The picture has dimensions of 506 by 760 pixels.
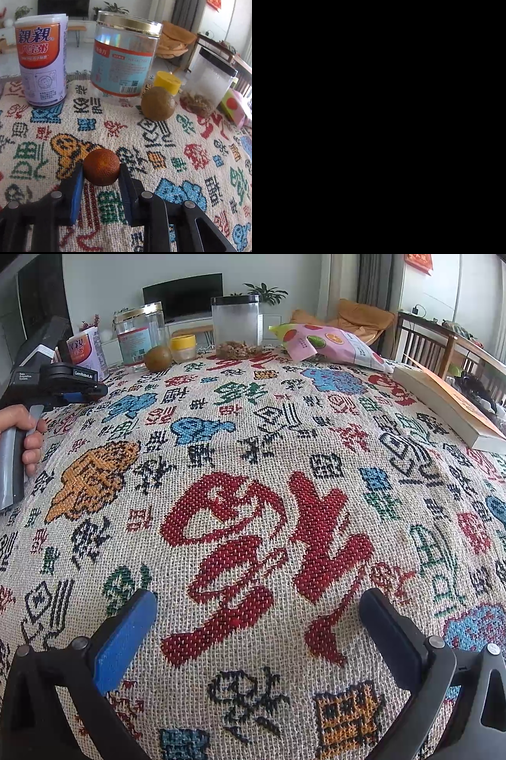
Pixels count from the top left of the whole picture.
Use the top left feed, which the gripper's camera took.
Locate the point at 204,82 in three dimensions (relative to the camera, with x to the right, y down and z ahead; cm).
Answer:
(14.8, -7.9, 23.1)

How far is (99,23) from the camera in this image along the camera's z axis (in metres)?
0.15

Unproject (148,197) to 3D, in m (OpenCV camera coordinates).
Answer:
(0.014, 0.039, 0.072)

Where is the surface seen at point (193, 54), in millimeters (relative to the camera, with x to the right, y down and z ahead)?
(1081, -1074, 1850)

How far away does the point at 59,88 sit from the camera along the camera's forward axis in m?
0.17

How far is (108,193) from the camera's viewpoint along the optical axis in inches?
4.71

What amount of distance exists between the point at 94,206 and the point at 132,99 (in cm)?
15.4

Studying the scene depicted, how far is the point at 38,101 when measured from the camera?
0.16 meters

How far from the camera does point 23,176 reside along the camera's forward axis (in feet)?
0.34

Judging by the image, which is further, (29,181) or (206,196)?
(206,196)

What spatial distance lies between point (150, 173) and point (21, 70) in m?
0.19

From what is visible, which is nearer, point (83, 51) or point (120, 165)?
point (120, 165)

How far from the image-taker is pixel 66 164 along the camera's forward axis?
0.13 meters

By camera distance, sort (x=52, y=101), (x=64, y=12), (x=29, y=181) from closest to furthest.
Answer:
(x=29, y=181) < (x=52, y=101) < (x=64, y=12)

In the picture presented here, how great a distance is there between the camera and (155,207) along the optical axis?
0.07 meters

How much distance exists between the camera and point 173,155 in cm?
17.1

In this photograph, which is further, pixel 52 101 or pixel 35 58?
pixel 52 101

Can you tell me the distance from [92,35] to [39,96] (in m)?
2.36

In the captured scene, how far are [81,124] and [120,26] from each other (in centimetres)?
12.8

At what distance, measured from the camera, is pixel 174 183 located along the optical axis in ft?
0.47

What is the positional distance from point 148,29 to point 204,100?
6.90 inches

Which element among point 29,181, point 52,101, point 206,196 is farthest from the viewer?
point 52,101

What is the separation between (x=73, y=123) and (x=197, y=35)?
2322 millimetres
